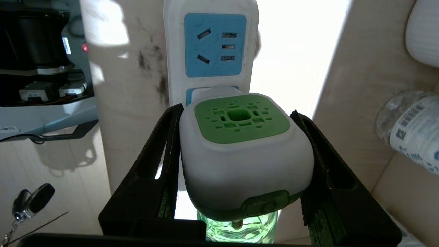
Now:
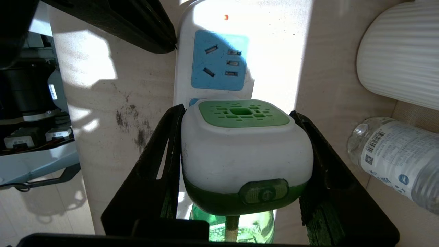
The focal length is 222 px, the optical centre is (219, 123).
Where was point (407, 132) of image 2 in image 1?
out of view
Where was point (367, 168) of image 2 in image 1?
[396, 143]
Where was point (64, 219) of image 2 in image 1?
[75, 174]
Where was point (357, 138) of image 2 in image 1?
[389, 112]
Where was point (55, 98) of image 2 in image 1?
[69, 52]
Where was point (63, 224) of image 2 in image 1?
[75, 179]
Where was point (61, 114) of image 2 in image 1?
[74, 71]
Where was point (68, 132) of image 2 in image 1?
[80, 90]
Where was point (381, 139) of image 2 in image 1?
[420, 113]
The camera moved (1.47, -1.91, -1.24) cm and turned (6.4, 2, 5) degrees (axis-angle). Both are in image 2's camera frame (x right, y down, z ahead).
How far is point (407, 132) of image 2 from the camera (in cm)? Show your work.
Match in image 1: out of view, so can't triangulate
Depth ≈ 22.0 cm
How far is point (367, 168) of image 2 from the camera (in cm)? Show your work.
Match in image 1: (396, 143)
Lens distortion: small
Without the rotation = (396, 143) rotated by (-6.4, -2, -5) degrees = (388, 152)
Parallax in x = 388 - 367 = 21 px
Pixels from centre = 388 - 219 = 169 px
Depth = (focal length * move right - pixels from centre * move ahead) / parallax = (222 * 1.47 - 169 * (-1.24)) / 21 = (326.34 - (-209.56)) / 21 = 535.9 / 21 = 25.5 cm
